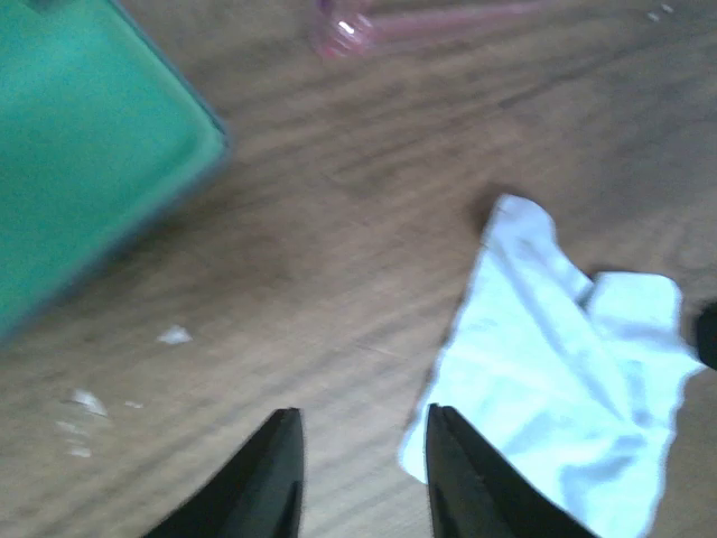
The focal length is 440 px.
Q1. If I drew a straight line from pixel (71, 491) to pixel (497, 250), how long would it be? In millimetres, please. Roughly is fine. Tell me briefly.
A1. Roughly 181 mm in a straight line.

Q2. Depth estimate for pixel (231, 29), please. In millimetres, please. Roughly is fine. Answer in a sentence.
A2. It's roughly 155 mm from the lens.

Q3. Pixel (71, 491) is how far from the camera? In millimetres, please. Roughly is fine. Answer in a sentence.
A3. That's 152 mm.

